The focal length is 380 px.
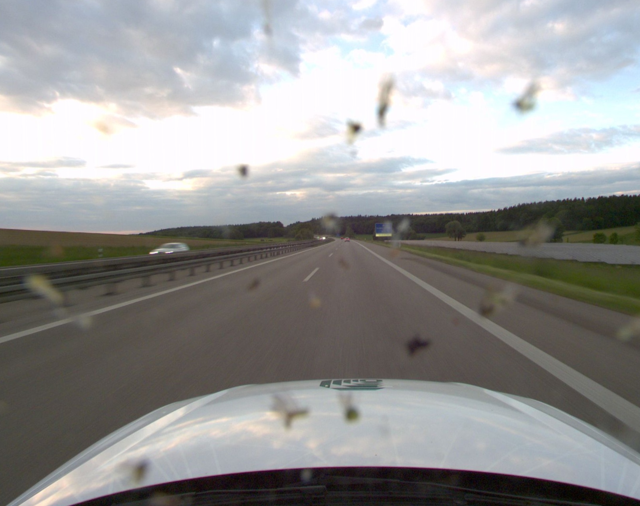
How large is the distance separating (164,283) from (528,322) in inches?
482

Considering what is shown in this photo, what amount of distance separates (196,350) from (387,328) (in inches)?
115

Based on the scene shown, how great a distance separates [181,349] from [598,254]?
89.2m

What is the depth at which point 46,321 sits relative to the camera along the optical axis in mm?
7916

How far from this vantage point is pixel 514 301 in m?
8.39

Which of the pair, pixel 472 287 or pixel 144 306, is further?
pixel 472 287

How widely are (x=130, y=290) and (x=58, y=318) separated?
472cm

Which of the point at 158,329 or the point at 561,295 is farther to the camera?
the point at 561,295

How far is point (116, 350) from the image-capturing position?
18.3 ft

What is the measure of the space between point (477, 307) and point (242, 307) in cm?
501

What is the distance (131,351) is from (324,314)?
11.0 ft

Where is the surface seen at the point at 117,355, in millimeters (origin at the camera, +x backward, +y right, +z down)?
(-5393, -2666, 1337)

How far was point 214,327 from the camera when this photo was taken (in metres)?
6.89

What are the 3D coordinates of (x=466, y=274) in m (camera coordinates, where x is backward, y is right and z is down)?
(-14.33, 5.62, 0.80)

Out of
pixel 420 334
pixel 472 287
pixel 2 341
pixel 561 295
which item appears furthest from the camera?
pixel 472 287

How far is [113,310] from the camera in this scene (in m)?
8.86

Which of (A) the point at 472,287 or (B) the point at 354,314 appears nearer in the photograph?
(B) the point at 354,314

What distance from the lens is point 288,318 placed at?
7.28 meters

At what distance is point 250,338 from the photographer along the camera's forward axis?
19.7ft

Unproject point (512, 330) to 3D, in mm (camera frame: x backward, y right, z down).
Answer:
(-5909, 3050, 1203)

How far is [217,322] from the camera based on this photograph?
7.22 m

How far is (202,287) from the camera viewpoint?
12.7 m

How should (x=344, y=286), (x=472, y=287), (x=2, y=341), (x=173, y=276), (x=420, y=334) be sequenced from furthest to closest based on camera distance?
(x=173, y=276)
(x=344, y=286)
(x=472, y=287)
(x=2, y=341)
(x=420, y=334)
